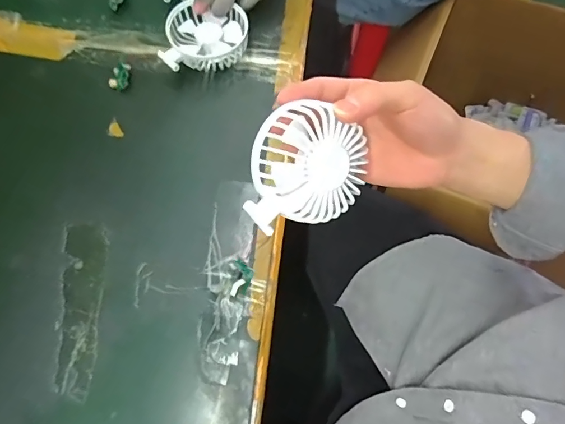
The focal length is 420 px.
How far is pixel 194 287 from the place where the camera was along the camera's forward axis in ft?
1.369

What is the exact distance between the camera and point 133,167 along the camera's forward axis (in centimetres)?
45.9

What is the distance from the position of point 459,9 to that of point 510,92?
0.870 ft

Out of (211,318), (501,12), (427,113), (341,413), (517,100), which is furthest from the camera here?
(517,100)

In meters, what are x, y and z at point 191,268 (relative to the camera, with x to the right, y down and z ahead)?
(-0.090, 0.057, 0.423)

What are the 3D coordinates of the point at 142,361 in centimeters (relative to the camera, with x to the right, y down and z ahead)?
(-13.2, 14.2, 40.2)

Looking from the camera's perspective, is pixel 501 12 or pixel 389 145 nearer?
pixel 389 145

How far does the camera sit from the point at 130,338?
408mm

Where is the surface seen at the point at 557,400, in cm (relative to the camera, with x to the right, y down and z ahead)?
(22.4, 15.3, 33.3)

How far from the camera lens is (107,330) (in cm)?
41.2

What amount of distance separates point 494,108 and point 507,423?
823 millimetres

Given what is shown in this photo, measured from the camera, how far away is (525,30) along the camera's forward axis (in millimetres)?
796

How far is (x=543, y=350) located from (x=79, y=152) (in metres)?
0.490

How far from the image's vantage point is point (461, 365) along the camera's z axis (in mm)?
407

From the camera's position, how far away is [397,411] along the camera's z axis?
0.460 meters

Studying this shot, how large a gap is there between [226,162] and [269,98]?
9.2 centimetres

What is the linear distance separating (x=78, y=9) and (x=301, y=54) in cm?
27.7

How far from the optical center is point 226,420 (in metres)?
0.385

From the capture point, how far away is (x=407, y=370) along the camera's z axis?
0.467m

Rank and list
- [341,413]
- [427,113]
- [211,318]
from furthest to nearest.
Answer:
[341,413] → [211,318] → [427,113]

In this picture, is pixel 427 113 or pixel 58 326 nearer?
pixel 427 113

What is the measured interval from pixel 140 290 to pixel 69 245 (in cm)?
8.7

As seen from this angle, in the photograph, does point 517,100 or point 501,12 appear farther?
point 517,100
